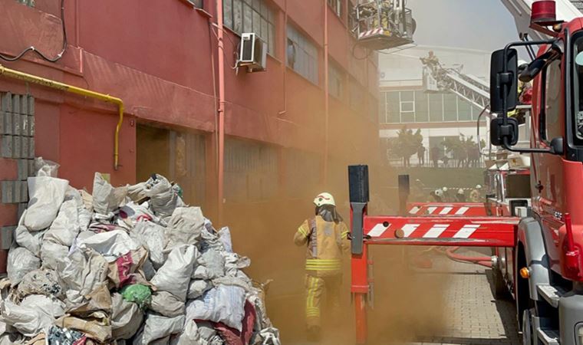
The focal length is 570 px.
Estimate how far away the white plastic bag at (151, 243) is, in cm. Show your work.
Opposite edges: (136, 223), (164, 260)
Real size ≈ 38.5 cm
Size in pixels = √((164 - 136)² + (260 - 223)²) = 46 px
Depth = focal length × real size / size in pixels = 570 × 38.5 / 46 = 477.1 cm
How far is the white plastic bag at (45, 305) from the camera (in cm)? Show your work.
Opposite edges: (24, 298), (64, 313)
Real size ≈ 30.1 cm
Size in pixels = √((64 - 24)² + (313 - 298)²) = 43 px
Depth = focal length × real size / size in pixels = 570 × 30.1 / 43 = 399.0 cm
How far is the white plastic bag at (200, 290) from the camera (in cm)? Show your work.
Opposite edges: (188, 287), (211, 287)
Real size ≈ 18.4 cm
Size in pixels = 211 - 188 = 23 px
Depth = focal length × real size / size in pixels = 570 × 18.4 / 23 = 456.0 cm
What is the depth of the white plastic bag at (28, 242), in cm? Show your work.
Opposite edges: (13, 235), (41, 244)
Real size ≈ 23.0 cm
Size in pixels = √((41 - 13)² + (244 - 235)²) = 29 px
Depth = focal length × real size / size in pixels = 570 × 23.0 / 29 = 452.1 cm
